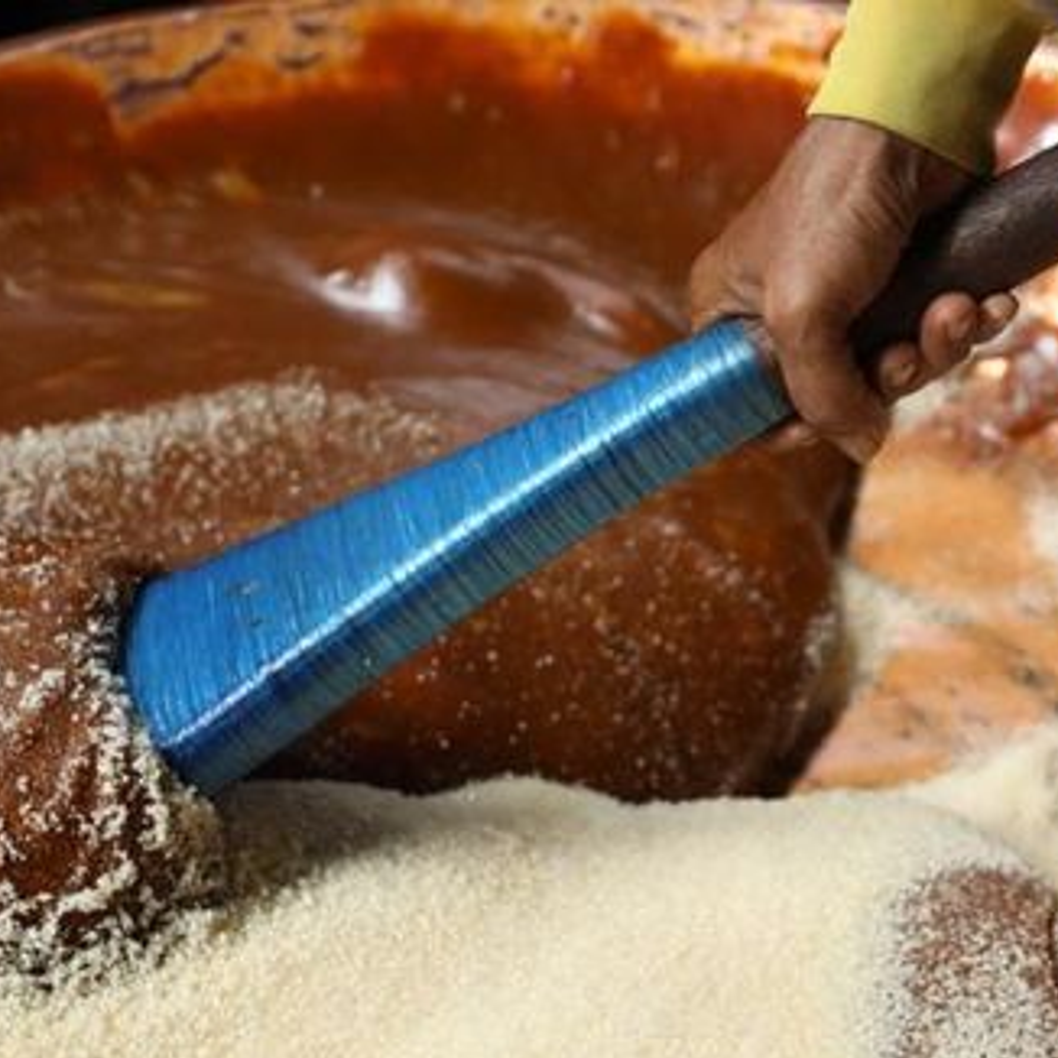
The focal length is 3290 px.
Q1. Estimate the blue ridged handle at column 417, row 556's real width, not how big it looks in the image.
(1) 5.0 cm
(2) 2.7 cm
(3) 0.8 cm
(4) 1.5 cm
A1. 1

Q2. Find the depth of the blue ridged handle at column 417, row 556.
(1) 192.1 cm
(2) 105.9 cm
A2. 2

